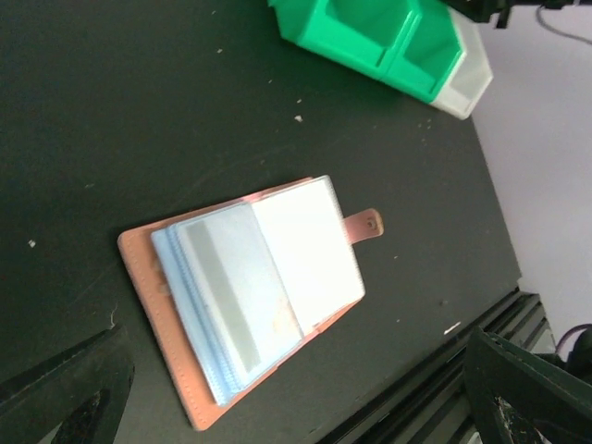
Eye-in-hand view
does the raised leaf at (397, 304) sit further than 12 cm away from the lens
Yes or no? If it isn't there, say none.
none
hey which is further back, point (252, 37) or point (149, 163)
Point (252, 37).
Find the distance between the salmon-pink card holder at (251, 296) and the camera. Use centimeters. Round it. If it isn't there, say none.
21 cm.
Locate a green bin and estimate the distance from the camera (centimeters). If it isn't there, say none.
(370, 42), 33 cm
